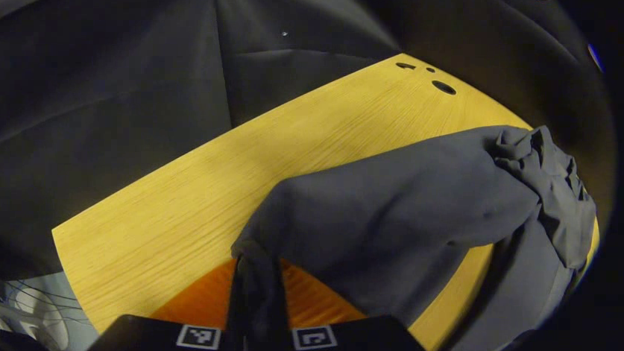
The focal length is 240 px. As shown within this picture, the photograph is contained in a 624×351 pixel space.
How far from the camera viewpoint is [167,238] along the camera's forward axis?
0.144 meters

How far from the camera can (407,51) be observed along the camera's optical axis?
1.616ft

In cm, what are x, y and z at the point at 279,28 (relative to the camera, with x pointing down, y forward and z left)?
(-38.5, 45.3, 5.7)

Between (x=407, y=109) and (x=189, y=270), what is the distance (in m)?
0.345

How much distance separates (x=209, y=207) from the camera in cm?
17.1

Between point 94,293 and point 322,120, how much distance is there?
296mm

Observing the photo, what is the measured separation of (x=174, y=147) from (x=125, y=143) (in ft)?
0.423

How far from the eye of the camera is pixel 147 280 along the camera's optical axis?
0.386ft

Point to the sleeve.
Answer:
[394, 217]

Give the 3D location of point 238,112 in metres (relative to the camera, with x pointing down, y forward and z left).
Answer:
(-0.186, 0.572, 0.186)

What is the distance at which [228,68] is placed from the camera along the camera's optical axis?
19.02 inches

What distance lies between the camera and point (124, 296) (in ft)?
0.339

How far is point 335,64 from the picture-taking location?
53.4 cm

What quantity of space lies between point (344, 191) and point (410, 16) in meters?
0.506

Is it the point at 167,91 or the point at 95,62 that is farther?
the point at 167,91

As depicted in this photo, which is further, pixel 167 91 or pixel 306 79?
pixel 306 79

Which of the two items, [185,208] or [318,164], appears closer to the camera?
[185,208]

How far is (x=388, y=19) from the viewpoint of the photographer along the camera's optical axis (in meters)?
0.432
